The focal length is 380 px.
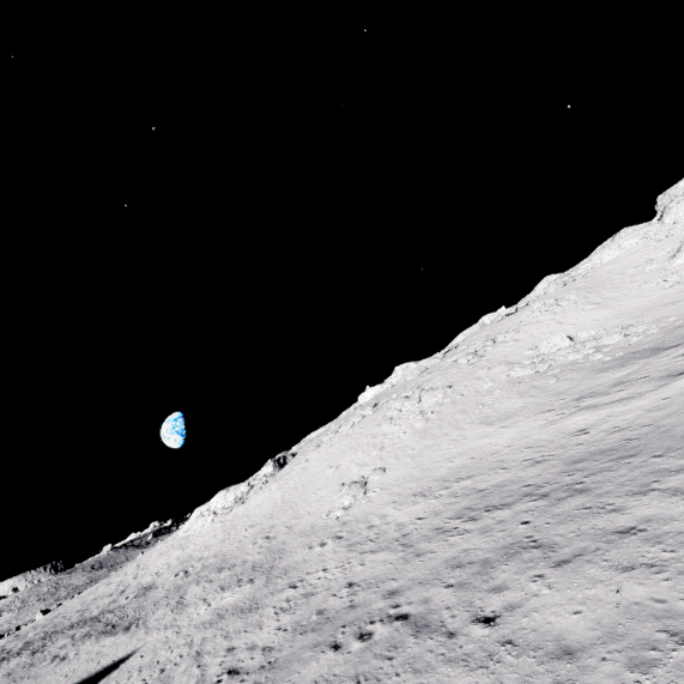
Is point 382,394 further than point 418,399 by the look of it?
Yes

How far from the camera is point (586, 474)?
13394 millimetres

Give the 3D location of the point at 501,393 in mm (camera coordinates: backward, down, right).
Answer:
(-29557, 4127, 12553)

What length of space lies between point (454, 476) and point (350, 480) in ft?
34.9

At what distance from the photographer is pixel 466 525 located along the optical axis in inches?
586

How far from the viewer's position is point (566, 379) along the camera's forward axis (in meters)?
26.7

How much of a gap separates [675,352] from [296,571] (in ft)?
80.0

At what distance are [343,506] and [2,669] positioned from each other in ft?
83.4

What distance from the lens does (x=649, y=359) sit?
22.3 metres

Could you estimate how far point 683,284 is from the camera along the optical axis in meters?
33.1

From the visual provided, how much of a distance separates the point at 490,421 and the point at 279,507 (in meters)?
19.4

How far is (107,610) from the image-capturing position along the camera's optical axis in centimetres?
3009

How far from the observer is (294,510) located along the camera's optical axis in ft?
101

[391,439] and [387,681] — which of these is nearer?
[387,681]

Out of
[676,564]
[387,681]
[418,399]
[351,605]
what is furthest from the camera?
[418,399]

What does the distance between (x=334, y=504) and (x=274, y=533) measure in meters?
5.09

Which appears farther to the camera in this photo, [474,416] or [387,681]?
[474,416]

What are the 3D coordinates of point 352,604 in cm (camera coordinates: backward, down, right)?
(-1377, 951, 42)

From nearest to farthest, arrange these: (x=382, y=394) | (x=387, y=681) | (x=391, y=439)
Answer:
(x=387, y=681) < (x=391, y=439) < (x=382, y=394)

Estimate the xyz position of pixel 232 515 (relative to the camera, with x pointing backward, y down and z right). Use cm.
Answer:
(-4049, 1830, -1132)

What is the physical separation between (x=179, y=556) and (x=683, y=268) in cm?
5598

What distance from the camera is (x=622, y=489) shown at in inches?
444

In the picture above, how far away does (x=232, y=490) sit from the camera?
4300 cm
